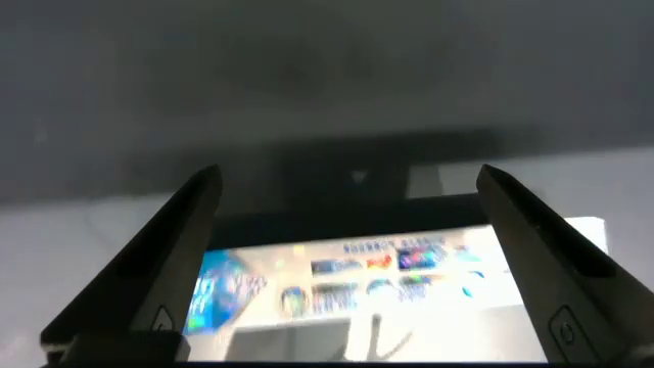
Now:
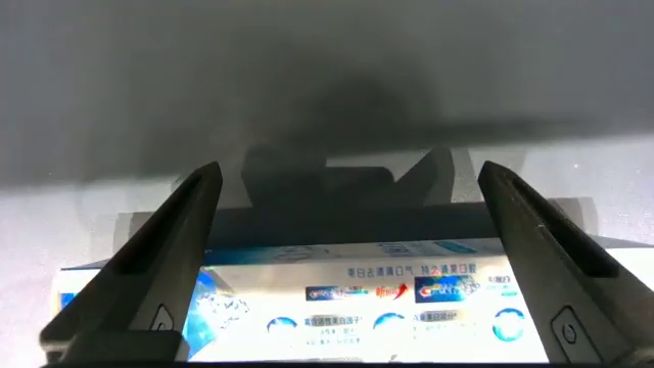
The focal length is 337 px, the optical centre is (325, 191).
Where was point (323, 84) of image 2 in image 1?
[325, 113]
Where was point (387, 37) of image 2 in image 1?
[376, 76]
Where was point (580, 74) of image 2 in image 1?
[531, 104]
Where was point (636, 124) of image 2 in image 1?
[577, 143]
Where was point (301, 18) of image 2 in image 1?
[307, 61]
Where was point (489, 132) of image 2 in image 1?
[461, 151]
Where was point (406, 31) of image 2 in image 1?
[391, 71]
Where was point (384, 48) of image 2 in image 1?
[374, 85]
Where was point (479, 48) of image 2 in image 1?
[450, 84]
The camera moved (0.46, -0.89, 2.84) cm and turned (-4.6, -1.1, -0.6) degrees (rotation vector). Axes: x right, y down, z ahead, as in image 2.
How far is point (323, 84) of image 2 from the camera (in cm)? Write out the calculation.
In image 1: (325, 113)
Lens distortion: small
With the camera's turn undone = (325, 113) rotated by (4.6, 1.1, 0.6) degrees = (333, 84)
Parallax in x = 333 - 323 = 10 px
Pixels from centre = 333 - 325 = 8 px
Depth = (focal length × move right - pixels from centre × move ahead) / parallax = (337 × 0.46 - 8 × 2.84) / 10 = (155.02 - 22.72) / 10 = 132.3 / 10 = 13.2 cm
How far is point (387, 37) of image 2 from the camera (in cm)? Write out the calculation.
In image 1: (376, 76)
Lens distortion: small
With the camera's turn undone = (376, 76) rotated by (4.6, 1.1, 0.6) degrees = (386, 45)
Parallax in y = 45 - 37 = 8 px, too small to triangulate
Depth ≈ 14.2 cm
